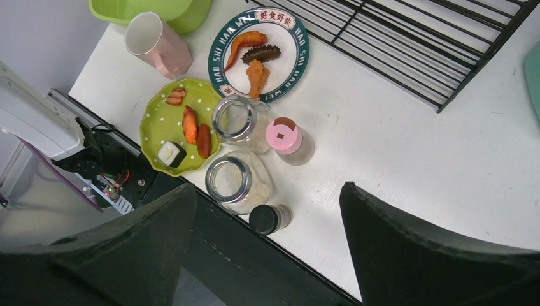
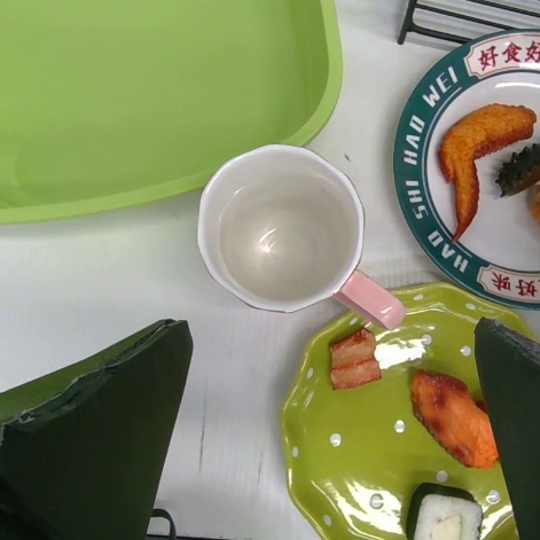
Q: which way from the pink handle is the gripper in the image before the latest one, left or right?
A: Right.
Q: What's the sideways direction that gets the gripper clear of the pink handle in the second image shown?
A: Left.
